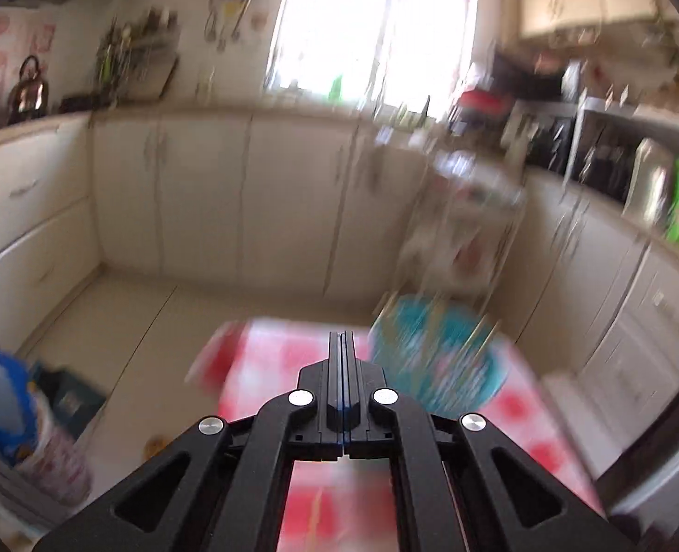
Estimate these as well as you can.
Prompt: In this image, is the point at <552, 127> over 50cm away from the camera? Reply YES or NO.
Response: YES

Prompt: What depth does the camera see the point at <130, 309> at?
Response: about 95.7cm

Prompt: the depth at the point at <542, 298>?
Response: about 88.7cm

